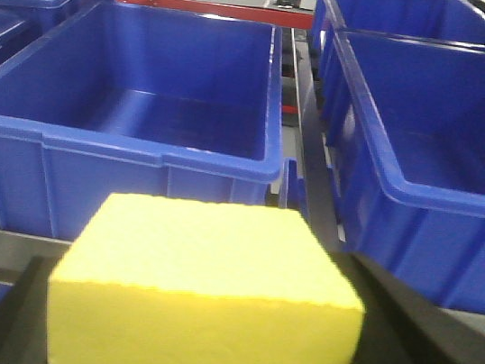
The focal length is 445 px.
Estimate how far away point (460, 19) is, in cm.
113.9
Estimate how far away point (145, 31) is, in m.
0.855
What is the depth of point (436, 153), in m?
0.856
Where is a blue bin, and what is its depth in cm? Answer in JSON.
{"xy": [134, 98], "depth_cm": 85.8}
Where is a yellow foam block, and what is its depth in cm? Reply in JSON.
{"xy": [201, 300], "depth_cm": 7.5}
